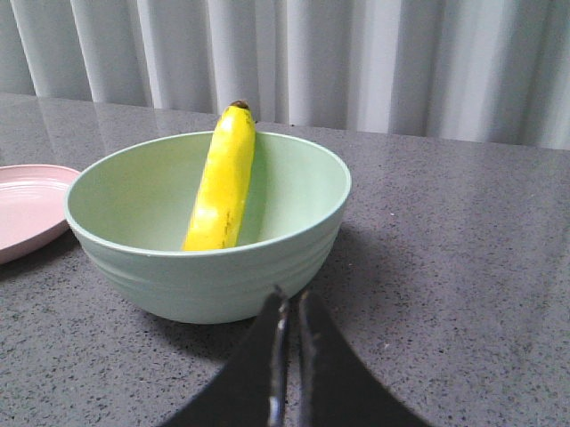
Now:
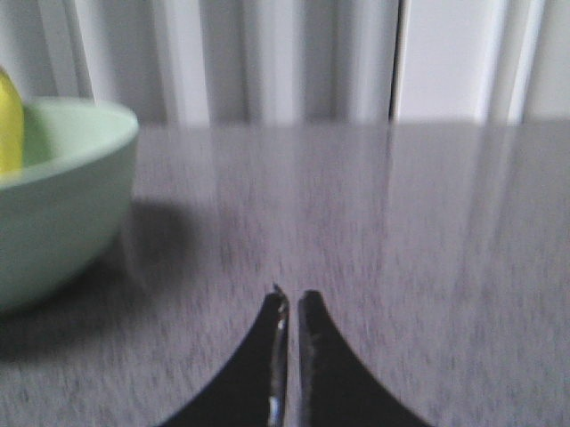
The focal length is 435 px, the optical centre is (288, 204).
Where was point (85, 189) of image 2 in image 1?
[310, 238]
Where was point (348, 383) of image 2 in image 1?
on the gripper
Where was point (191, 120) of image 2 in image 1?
[370, 127]
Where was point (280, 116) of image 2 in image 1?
[461, 134]
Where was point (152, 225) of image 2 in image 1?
[335, 245]
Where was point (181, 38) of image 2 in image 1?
[376, 51]
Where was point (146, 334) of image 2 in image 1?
hidden
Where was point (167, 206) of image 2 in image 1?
[348, 227]
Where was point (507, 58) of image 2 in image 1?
out of view
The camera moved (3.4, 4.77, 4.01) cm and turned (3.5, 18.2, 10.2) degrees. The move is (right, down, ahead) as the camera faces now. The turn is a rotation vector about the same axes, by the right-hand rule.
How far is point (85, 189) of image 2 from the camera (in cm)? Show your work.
Match in image 1: (310, 238)
Lens distortion: small
Without the rotation = (310, 238) rotated by (-3.5, -18.2, -10.2) degrees = (178, 275)
Parallax in x = 178 - 85 = 93 px
Pixels from centre = 178 - 288 = -110 px
Depth = (focal length · move right - pixels from centre · move ahead) / parallax = (435 · 3.4 - (-110) · 4.01) / 93 = (1479 - (-441.1)) / 93 = 1920.1 / 93 = 20.6 cm
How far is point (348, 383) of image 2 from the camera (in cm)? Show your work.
Match in image 1: it moves with the camera, so can't triangulate
Estimated depth ≈ 7.3 cm
